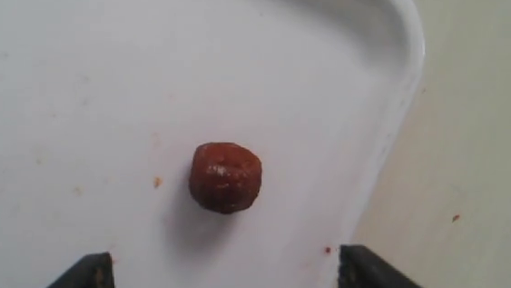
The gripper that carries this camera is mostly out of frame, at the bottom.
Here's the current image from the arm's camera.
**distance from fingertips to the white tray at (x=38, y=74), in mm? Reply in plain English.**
The gap between the jaw tips and the white tray at (x=38, y=74) is about 83mm.

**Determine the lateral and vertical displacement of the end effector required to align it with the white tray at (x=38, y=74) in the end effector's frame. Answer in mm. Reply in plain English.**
Aligning the claw with the white tray at (x=38, y=74) in the end effector's frame takes 57mm to the left and 49mm up.

